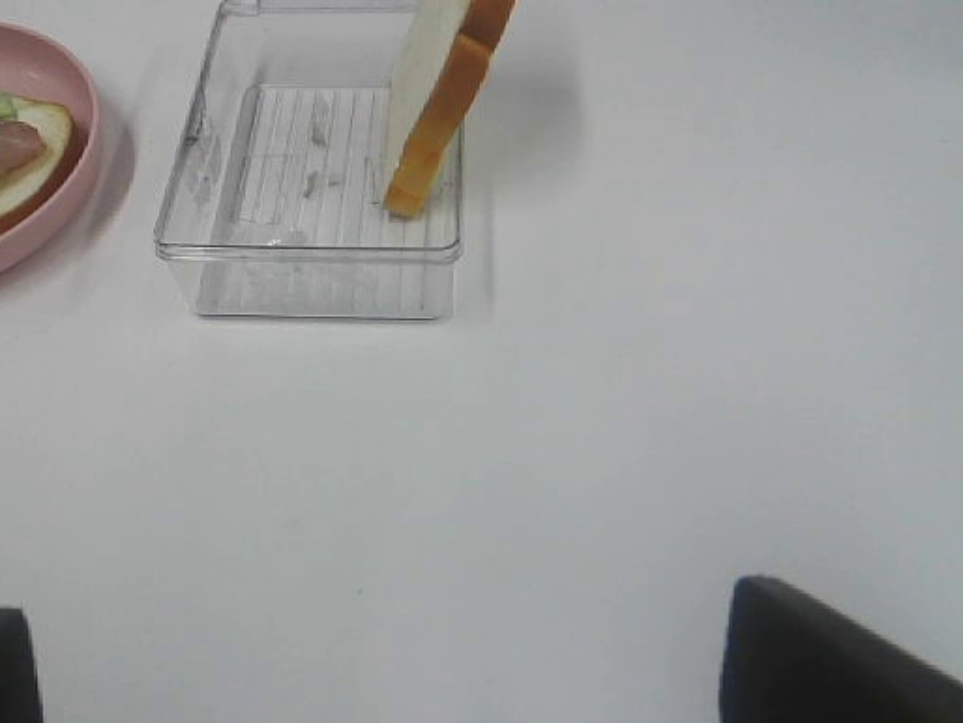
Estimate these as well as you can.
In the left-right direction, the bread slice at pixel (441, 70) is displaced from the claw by 39 millimeters to the right.
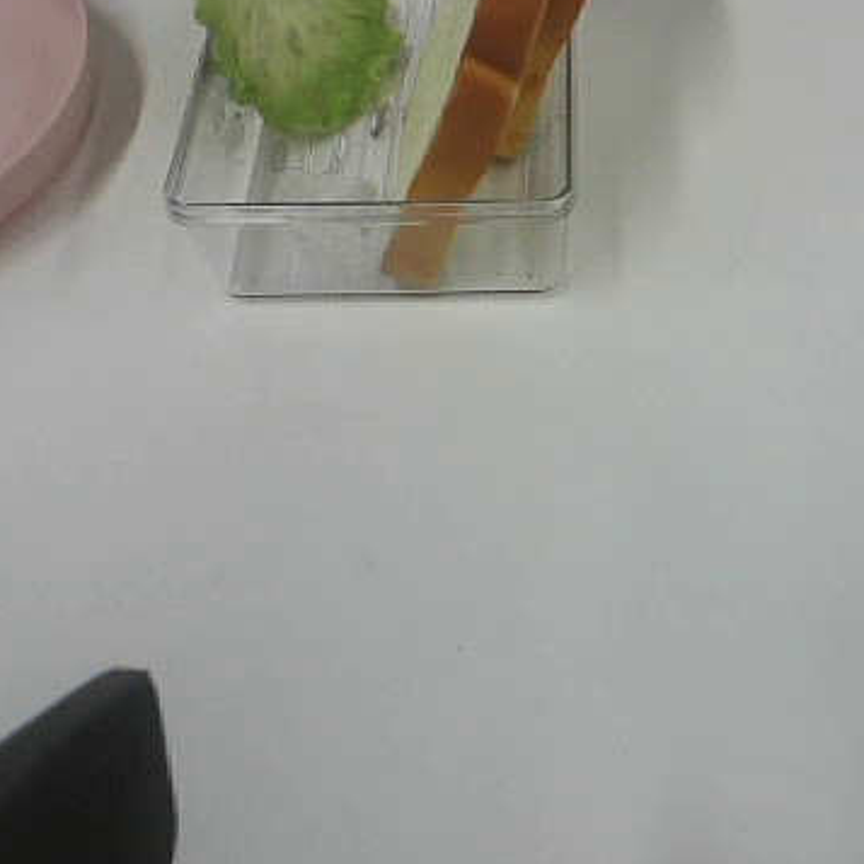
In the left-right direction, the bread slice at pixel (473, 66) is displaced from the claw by 29 millimeters to the left.
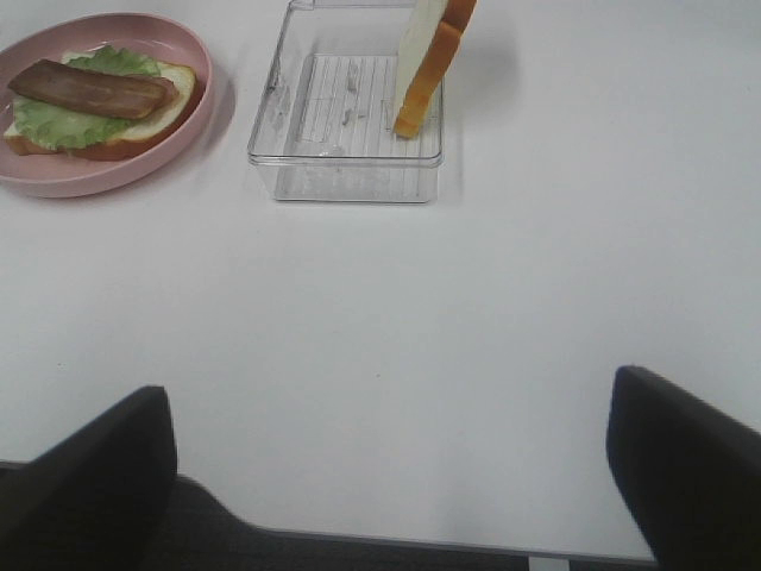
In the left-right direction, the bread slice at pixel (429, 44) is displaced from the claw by 39 millimeters to the right.
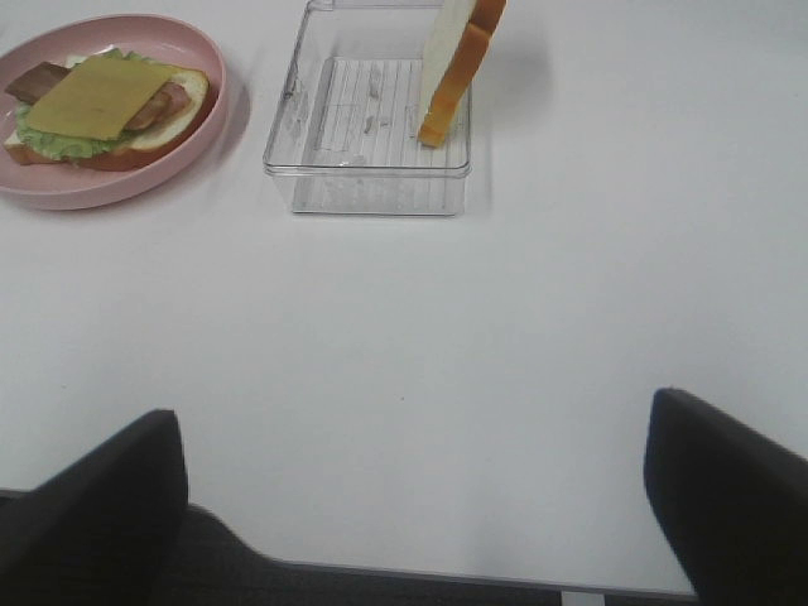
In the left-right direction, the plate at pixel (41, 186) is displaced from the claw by 249 millimeters to the left.
